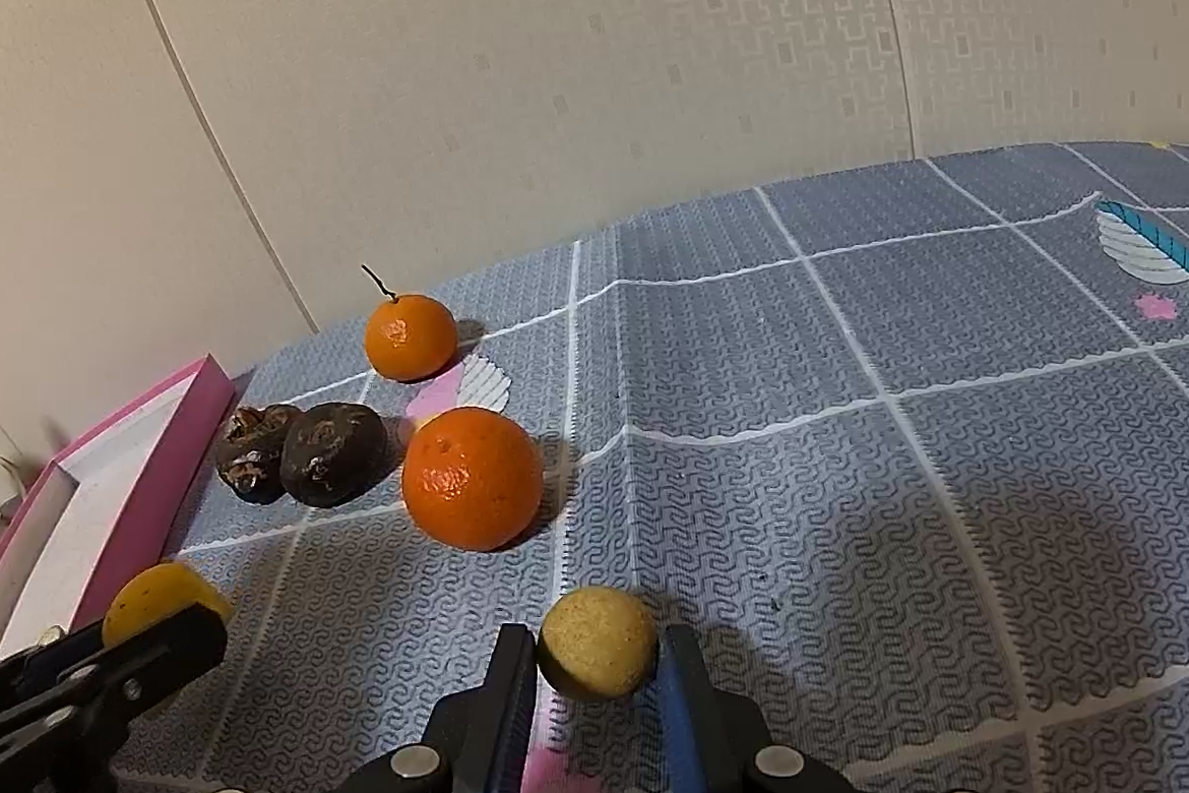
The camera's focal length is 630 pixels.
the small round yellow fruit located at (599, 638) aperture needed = 2.2 cm
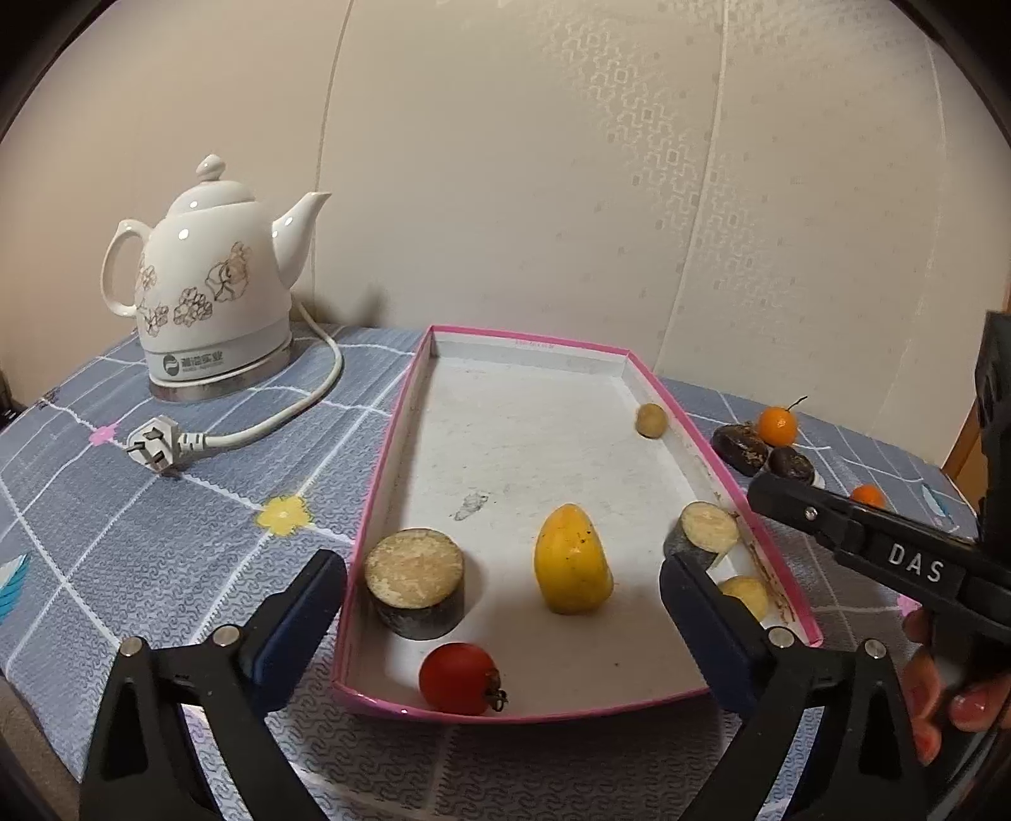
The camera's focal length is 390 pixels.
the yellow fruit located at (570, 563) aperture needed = 2.8 cm
